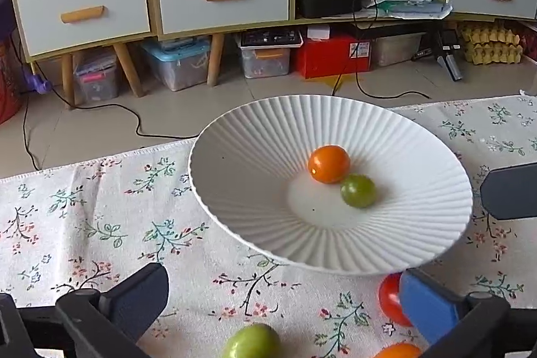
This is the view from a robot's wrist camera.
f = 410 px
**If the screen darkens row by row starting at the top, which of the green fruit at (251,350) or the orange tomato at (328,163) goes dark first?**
The orange tomato.

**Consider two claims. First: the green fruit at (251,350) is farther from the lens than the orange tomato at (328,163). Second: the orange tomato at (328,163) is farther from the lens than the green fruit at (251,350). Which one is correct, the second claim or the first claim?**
The second claim.

